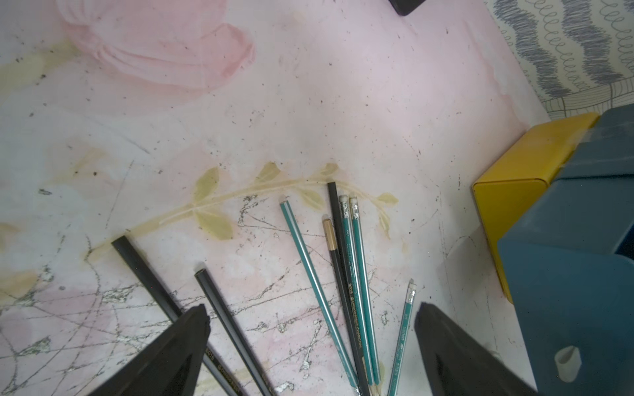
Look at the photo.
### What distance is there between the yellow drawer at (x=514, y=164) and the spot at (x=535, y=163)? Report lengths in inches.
1.0 inches

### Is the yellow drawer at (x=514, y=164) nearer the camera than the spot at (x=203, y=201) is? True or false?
false

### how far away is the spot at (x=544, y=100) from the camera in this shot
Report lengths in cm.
43.9 centimetres

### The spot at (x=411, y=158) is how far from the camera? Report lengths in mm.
251 millimetres

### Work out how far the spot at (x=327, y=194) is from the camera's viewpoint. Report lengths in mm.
200 millimetres

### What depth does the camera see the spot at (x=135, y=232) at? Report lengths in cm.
13.8 centimetres

